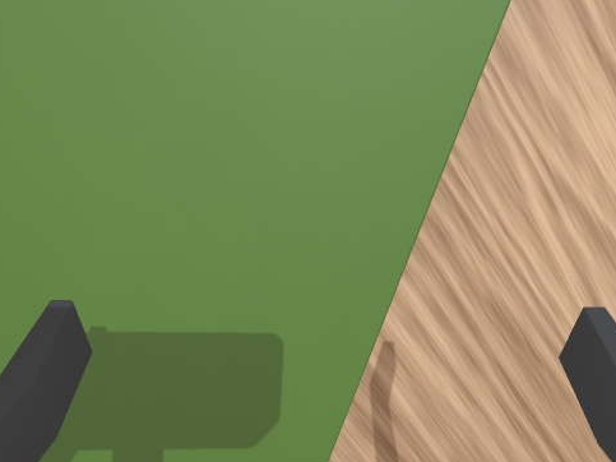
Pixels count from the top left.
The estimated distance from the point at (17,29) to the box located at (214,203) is 6 centimetres.
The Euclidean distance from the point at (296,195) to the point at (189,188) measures 3 centimetres.
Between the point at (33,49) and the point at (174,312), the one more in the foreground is the point at (33,49).
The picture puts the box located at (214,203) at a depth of 15 centimetres.
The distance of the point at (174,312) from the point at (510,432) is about 15 centimetres.
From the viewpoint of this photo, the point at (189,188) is 14 centimetres away.
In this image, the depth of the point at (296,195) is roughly 15 centimetres.
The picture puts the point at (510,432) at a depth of 21 centimetres.
